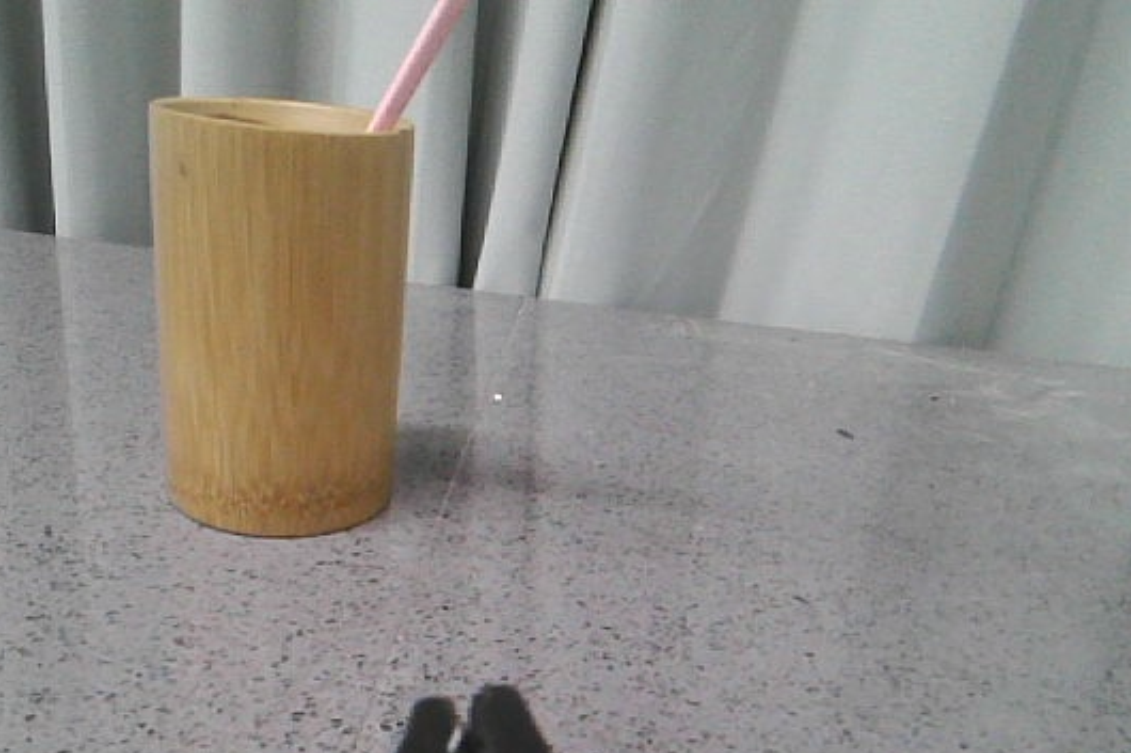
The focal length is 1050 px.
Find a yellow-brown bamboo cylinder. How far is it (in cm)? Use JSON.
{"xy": [280, 201], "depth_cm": 29.6}
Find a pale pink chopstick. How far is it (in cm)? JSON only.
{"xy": [417, 67], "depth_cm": 30.1}
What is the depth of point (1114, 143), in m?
0.62
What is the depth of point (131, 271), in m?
0.63
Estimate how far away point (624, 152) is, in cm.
63.5
